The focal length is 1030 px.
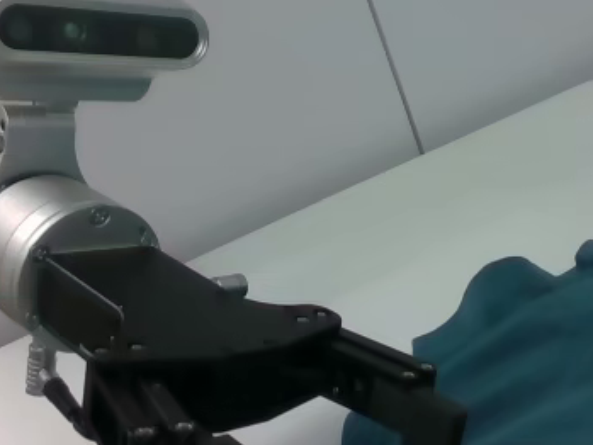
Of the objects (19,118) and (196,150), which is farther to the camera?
(196,150)

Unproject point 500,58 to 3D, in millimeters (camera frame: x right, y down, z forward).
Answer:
(176, -142, 877)

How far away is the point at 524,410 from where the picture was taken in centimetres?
44.5

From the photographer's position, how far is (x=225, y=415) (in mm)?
314

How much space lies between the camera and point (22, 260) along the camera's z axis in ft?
1.209

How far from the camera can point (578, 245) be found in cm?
60.6

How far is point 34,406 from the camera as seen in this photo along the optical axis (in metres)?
0.690

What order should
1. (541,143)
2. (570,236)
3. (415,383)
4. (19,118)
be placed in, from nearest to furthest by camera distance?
1. (415,383)
2. (19,118)
3. (570,236)
4. (541,143)

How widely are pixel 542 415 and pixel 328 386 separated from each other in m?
0.142

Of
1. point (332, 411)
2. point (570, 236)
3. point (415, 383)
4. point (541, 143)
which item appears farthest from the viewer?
point (541, 143)

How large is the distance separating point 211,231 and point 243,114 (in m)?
0.102

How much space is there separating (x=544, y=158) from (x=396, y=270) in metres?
0.160

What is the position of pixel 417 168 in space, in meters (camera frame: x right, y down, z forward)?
(0.098, -0.043, 0.831)

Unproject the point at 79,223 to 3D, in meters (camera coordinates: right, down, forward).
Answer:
(-0.078, 0.000, 0.381)

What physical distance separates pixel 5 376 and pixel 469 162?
37.7 centimetres

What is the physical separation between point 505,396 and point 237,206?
0.447 metres

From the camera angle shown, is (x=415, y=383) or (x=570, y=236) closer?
(x=415, y=383)

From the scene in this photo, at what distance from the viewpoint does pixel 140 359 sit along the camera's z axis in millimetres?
297

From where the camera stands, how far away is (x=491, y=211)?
698 millimetres

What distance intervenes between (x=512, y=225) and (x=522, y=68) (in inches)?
10.37

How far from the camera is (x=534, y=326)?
19.87 inches

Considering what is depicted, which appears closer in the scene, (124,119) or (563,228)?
(563,228)

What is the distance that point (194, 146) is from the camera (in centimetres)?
84.2
